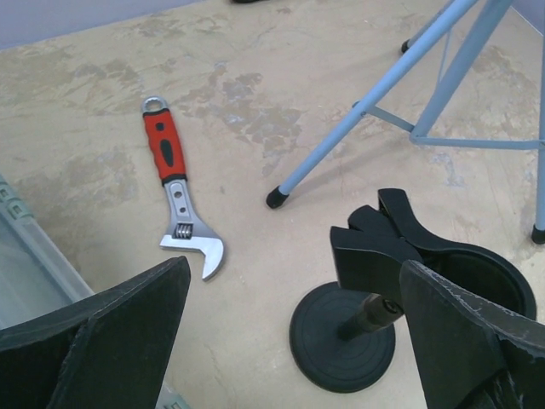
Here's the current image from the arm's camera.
Query: Is the red-handled wrench seen at 174,192 right of the gripper or left of it?
[A] right
[B] left
Result: [B] left
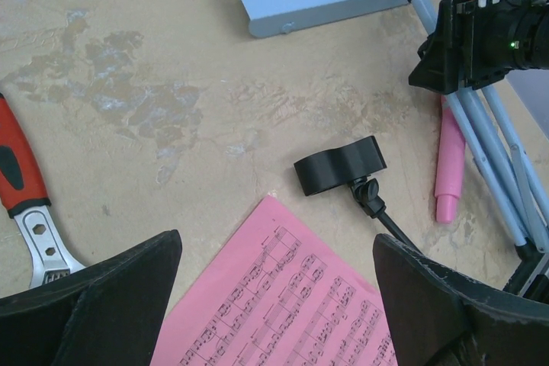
Query: Is the red-handled wrench seen at 6,163 right of the gripper or left of it?
[A] right
[B] left
Result: [B] left
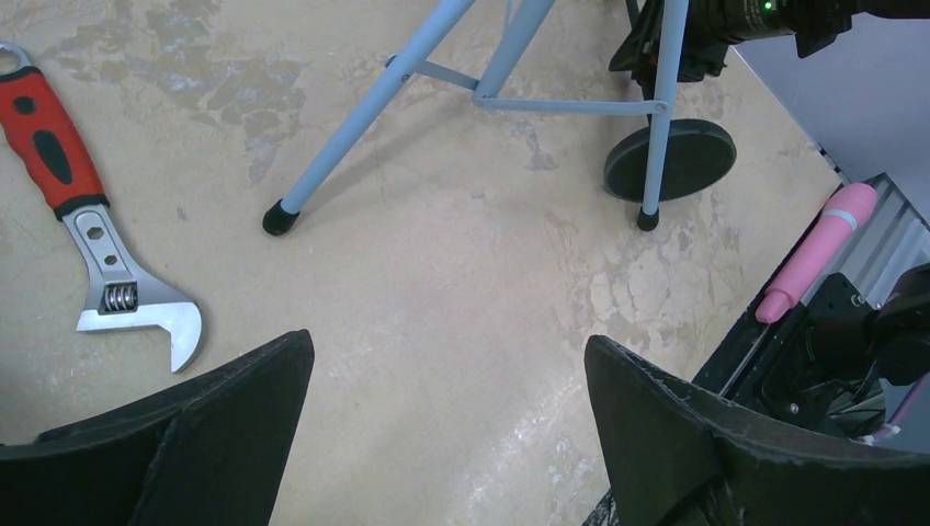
Query: Is the red-handled wrench seen at 67,186 right of the gripper or left of it?
[A] left
[B] right
Result: [A] left
